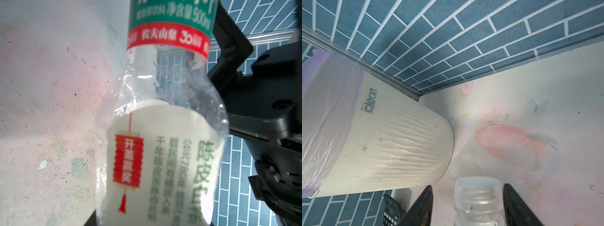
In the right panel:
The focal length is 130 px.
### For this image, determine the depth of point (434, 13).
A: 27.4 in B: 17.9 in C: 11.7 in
C

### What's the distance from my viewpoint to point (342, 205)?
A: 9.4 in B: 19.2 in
B

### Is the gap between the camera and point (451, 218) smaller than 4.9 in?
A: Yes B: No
B

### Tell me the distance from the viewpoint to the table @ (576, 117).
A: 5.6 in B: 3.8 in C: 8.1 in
C

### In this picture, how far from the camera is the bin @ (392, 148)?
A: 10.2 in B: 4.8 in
A

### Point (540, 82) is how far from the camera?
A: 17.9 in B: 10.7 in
B

